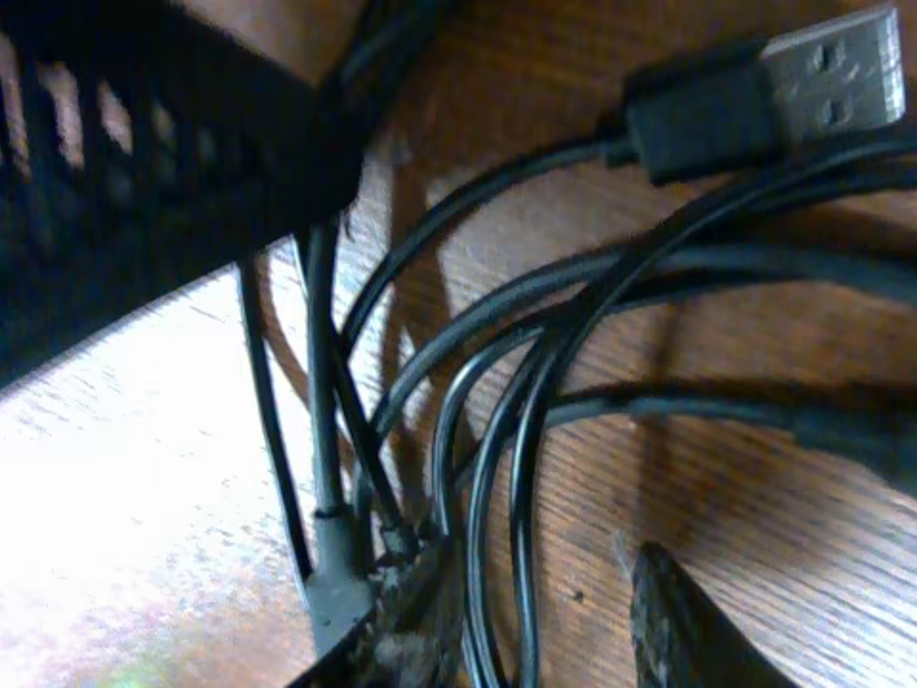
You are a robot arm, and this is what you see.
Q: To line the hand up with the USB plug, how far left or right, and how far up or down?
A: Go 21 mm to the right and 66 mm up.
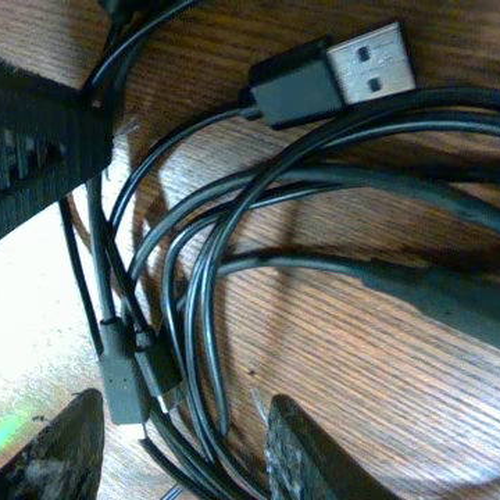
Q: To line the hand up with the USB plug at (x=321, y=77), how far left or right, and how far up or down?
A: Go 25 mm to the right and 65 mm up.
